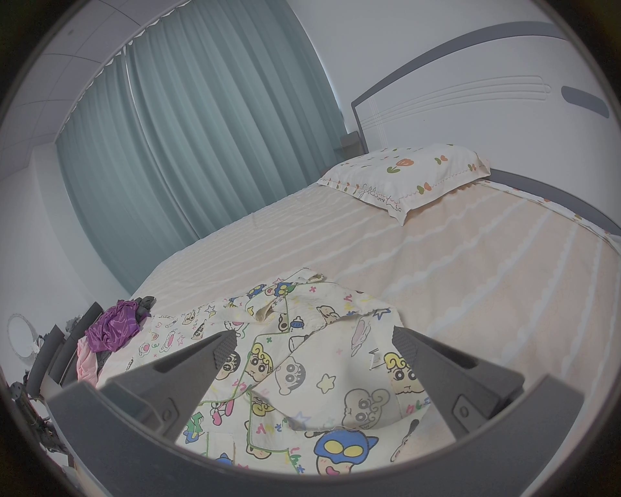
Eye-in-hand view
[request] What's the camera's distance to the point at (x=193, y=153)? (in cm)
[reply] Approximately 112.9 cm
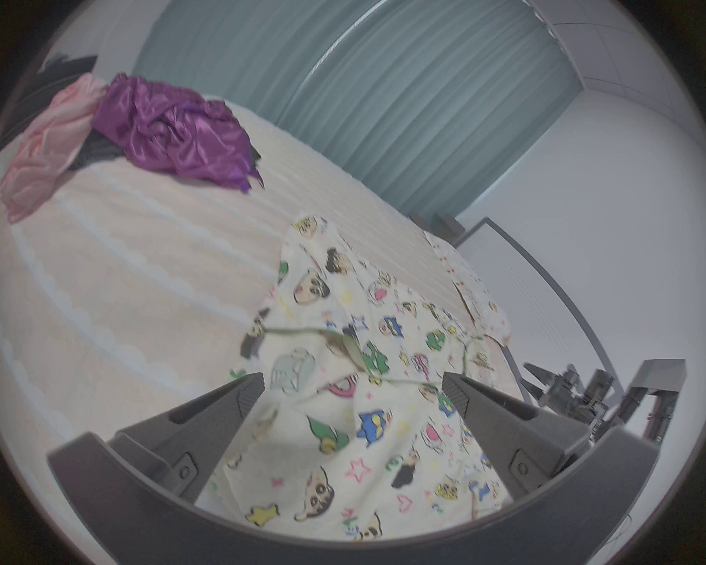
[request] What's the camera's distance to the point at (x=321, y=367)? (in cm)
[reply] Approximately 18.1 cm
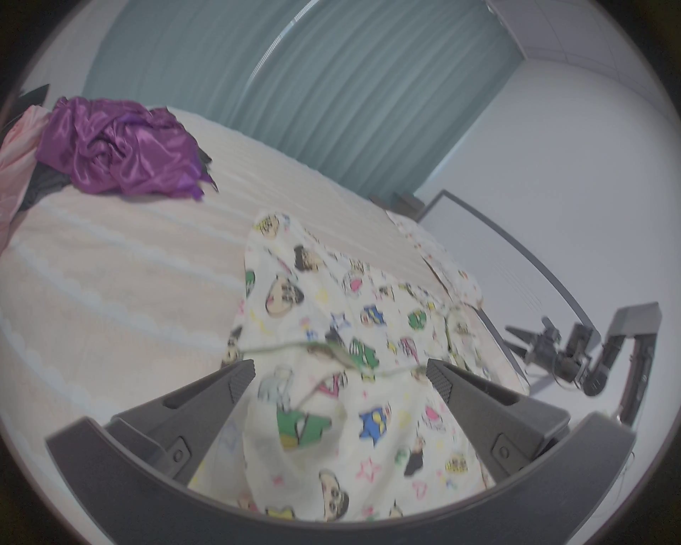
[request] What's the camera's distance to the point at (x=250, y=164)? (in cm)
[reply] Approximately 49.9 cm
